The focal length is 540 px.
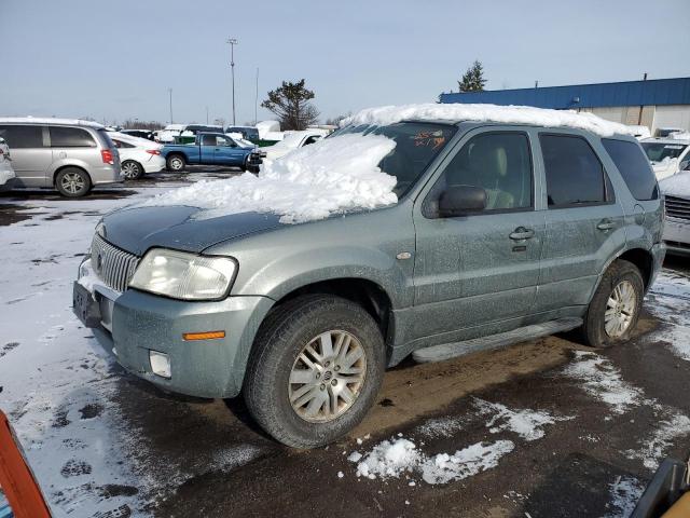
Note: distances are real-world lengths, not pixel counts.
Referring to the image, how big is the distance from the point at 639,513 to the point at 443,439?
139 centimetres

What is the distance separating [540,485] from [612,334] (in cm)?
233

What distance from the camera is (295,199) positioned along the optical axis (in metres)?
3.09

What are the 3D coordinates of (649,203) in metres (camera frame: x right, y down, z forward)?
(2.55, -0.47, 4.51)

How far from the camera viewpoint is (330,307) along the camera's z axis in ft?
9.16

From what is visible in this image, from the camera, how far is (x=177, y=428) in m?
3.06

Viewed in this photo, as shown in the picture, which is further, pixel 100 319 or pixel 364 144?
pixel 364 144

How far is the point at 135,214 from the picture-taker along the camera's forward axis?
10.8 ft

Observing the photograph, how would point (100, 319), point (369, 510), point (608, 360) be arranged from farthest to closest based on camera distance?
point (608, 360) → point (100, 319) → point (369, 510)

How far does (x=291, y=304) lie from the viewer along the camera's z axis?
9.07 feet

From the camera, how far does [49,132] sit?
12.6 metres

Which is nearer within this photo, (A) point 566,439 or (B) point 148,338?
(B) point 148,338

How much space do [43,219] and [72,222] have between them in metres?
0.77

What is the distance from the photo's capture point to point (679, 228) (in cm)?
734

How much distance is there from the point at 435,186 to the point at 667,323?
345cm

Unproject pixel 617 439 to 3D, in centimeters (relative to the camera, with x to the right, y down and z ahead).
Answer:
(156, 103, 308)

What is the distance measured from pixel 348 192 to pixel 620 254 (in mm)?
2438

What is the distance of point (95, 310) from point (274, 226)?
1146 millimetres

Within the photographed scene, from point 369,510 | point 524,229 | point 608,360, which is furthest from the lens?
point 608,360

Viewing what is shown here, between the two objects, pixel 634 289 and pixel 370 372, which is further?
pixel 634 289

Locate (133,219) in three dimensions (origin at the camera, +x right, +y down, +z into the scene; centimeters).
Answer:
(-126, -23, 320)

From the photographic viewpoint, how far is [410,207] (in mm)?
3078

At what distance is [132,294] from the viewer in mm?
2668
